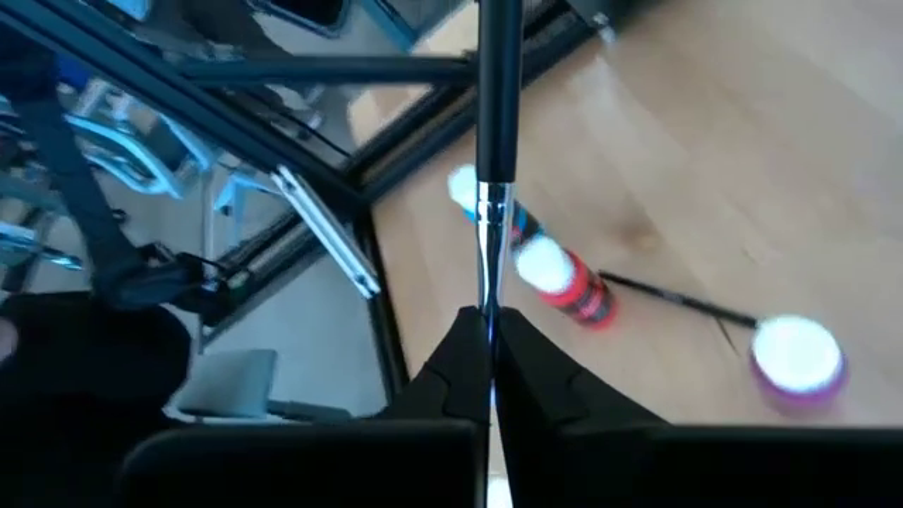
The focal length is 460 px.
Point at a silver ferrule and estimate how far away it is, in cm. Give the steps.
Position in the image: (494, 192)
Edge pixels: (494, 184), (494, 337)
Size in the image = 337 − 184 = 153 px
True size ≈ 3.1 cm
Depth = focal length × true size ÷ size in the image = 460 × 3.1 ÷ 153 = 9.3 cm
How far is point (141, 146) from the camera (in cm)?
178.2
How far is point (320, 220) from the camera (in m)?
0.457
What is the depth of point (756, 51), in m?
0.332
